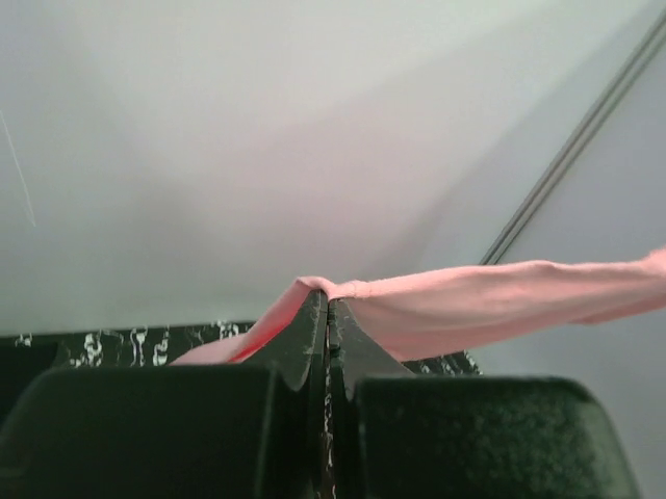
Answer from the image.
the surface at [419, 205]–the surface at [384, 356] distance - 77 centimeters
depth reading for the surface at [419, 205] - 83 centimeters
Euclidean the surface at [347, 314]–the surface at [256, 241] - 62 centimeters
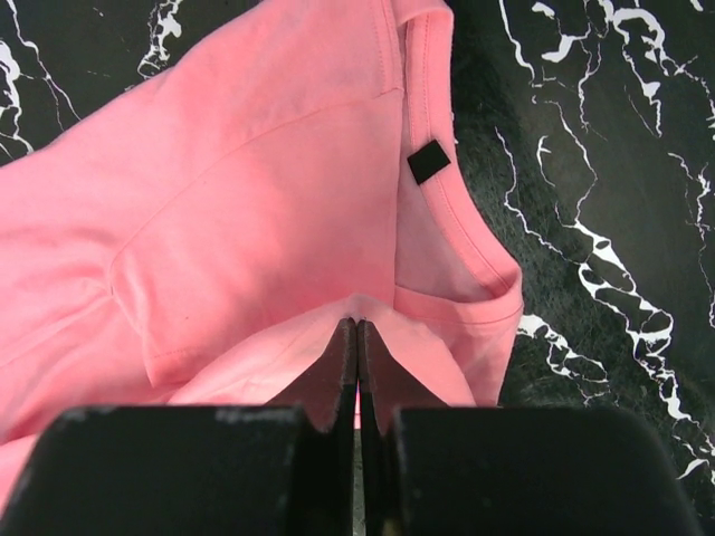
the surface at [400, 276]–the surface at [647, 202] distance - 14 centimeters
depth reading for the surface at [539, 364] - 27 centimeters
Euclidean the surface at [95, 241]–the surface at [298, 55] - 16 centimeters
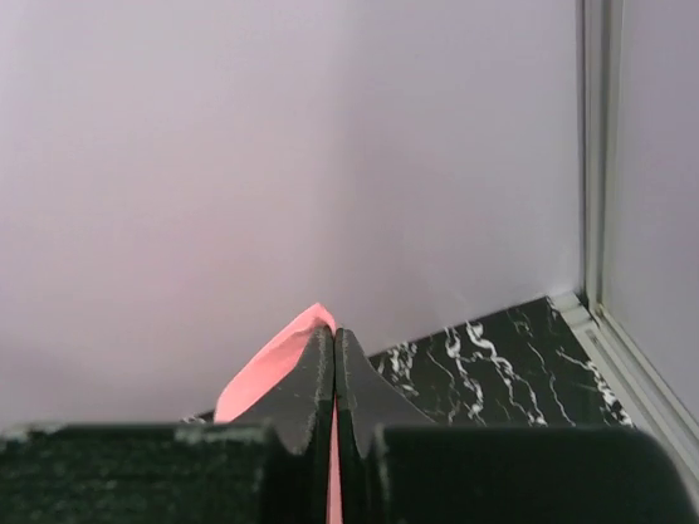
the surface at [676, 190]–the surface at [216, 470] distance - 55 centimeters
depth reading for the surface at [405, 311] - 71 centimeters
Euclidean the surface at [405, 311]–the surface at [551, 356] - 21 centimeters
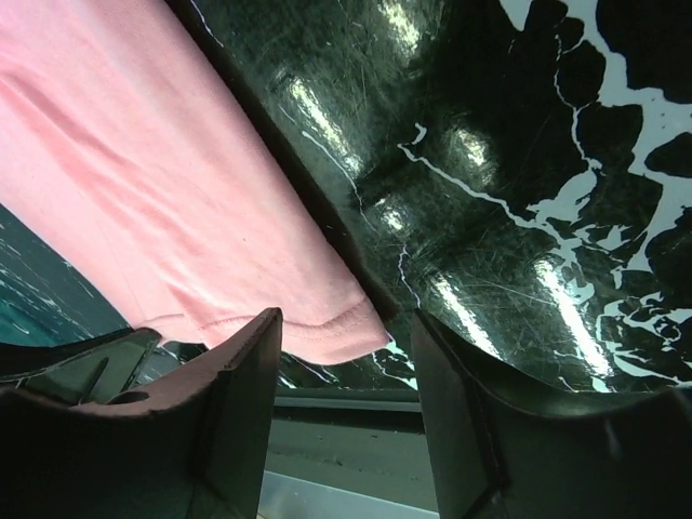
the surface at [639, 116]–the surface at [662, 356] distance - 8 centimeters
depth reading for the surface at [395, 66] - 11 centimeters
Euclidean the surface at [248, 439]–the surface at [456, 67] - 10 centimeters
